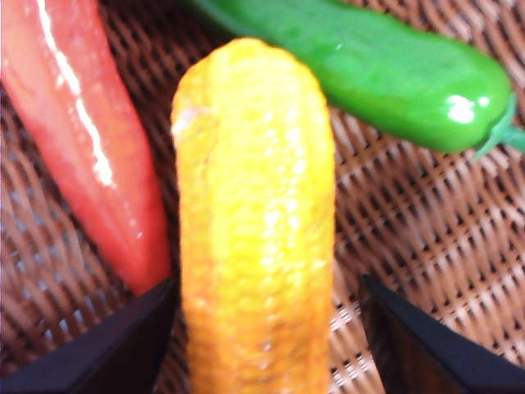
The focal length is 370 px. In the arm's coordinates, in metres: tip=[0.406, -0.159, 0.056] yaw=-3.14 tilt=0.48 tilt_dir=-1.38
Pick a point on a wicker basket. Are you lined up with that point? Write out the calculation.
Wicker basket: at (432, 222)
Going straight down, the gripper lands at: (271, 287)
Offset right in the image ≈ 0.059 m
Offset up in the image ≈ 0.022 m
Image right, in the arm's axes = (cos(yaw), sin(yaw)) = (cos(-3.14), sin(-3.14)) = (-1.000, -0.002)
Image up, in the arm's axes = (-sin(yaw), cos(yaw)) = (0.002, -1.000)
Move = offset right × image right + offset up × image up = 0.059 × (-1.000, -0.002) + 0.022 × (0.002, -1.000) = (-0.059, -0.022) m
Goal = tip + move = (0.406, -0.159) + (-0.059, -0.022) = (0.347, -0.181) m
Distance to move = √((-0.059)² + (-0.022)²) = 0.063 m
Lined up (within 0.02 m)? 0.063 ≥ 0.02, so no
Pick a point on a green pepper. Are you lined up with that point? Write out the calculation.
Green pepper: at (422, 86)
Going straight down, the gripper lands at: (271, 287)
Offset right in the image ≈ 0.045 m
Offset up in the image ≈ 0.059 m
Image right, in the arm's axes = (cos(yaw), sin(yaw)) = (cos(-3.14), sin(-3.14)) = (-1.000, -0.002)
Image up, in the arm's axes = (-sin(yaw), cos(yaw)) = (0.002, -1.000)
Move = offset right × image right + offset up × image up = 0.045 × (-1.000, -0.002) + 0.059 × (0.002, -1.000) = (-0.045, -0.059) m
Goal = tip + move = (0.406, -0.159) + (-0.045, -0.059) = (0.361, -0.218) m
Distance to move = √((-0.045)² + (-0.059)²) = 0.074 m
Lined up (within 0.02 m)? 0.074 ≥ 0.02, so no
